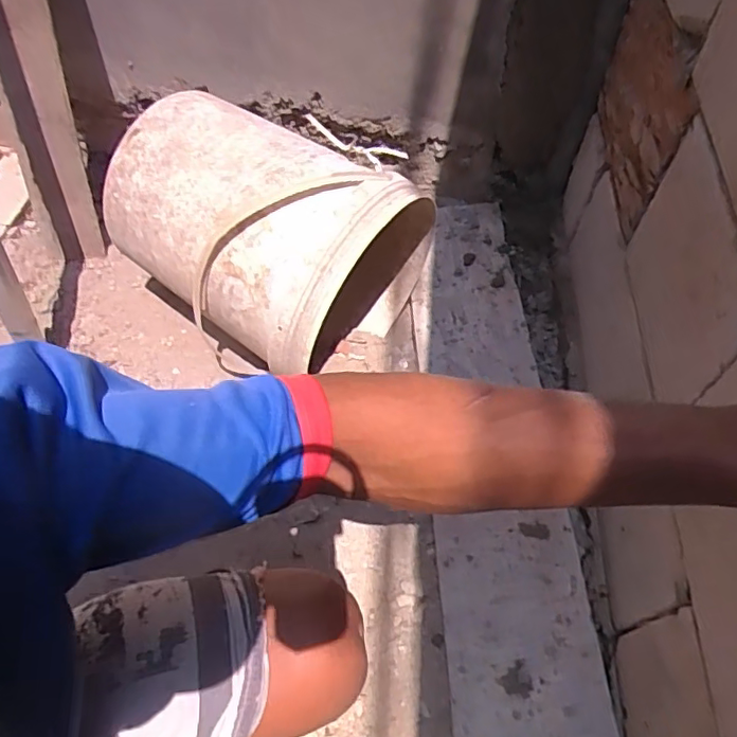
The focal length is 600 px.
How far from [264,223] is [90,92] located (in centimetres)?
60.1

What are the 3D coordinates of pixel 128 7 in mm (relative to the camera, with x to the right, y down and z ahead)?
(-423, -636, 1056)

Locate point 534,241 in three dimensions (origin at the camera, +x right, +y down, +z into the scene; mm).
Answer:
(304, -232, 1096)

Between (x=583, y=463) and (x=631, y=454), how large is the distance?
22 millimetres

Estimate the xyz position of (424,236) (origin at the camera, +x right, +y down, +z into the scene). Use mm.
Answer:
(81, -192, 871)

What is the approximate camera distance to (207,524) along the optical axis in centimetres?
31.0

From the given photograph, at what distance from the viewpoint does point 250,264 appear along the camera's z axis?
705mm

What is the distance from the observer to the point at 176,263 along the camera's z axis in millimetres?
763

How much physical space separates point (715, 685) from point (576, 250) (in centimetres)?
63.6

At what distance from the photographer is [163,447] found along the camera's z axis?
279 millimetres

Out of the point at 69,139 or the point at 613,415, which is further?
the point at 69,139

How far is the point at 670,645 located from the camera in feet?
1.834

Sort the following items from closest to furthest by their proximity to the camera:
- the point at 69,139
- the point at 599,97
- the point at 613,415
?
the point at 613,415 < the point at 599,97 < the point at 69,139

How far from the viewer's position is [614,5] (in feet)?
2.586

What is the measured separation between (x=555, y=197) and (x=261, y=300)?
0.602 metres

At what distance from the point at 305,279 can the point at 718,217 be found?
0.414m

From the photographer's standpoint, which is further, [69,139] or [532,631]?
[69,139]

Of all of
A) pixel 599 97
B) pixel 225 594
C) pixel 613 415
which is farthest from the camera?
pixel 599 97

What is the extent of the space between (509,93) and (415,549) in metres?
0.681

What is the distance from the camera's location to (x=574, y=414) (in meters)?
0.292

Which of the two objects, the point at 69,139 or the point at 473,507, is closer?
the point at 473,507

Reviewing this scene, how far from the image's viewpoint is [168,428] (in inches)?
11.20

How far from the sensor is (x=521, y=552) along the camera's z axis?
2.468ft
